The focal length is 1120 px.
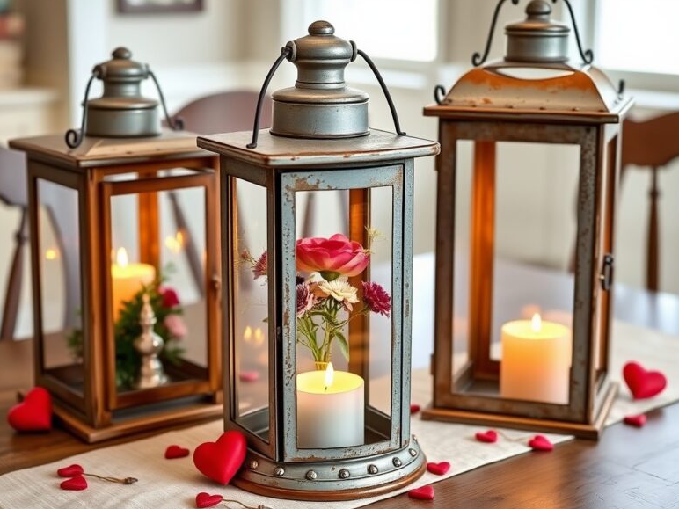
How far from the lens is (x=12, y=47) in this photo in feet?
12.5

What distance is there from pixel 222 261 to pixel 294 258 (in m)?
0.14

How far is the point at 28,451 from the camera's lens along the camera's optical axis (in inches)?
53.3

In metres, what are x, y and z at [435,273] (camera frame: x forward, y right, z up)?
(1.46, 0.12, -0.03)

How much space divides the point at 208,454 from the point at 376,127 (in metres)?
2.57

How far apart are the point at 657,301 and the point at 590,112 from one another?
2.57 feet

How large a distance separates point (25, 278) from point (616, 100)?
281cm

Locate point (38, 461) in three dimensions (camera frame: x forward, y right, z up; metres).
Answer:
(1.32, -0.36, -0.24)

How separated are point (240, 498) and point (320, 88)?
0.44m

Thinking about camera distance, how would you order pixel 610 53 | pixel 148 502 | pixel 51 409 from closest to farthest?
pixel 148 502 < pixel 51 409 < pixel 610 53

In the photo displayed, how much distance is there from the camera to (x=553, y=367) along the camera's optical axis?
4.74 feet

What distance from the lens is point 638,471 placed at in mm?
1296

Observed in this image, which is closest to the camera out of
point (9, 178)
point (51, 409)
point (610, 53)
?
point (51, 409)

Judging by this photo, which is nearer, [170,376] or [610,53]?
[170,376]

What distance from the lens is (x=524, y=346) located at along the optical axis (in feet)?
4.71

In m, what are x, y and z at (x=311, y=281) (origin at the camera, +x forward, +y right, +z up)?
(1.19, -0.03, -0.03)

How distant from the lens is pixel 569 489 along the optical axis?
1243mm

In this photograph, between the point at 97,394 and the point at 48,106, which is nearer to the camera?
the point at 97,394

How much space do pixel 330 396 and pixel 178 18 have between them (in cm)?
308

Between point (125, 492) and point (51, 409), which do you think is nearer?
point (125, 492)

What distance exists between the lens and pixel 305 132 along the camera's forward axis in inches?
46.3

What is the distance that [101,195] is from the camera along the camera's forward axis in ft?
4.47

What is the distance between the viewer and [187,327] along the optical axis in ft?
5.72
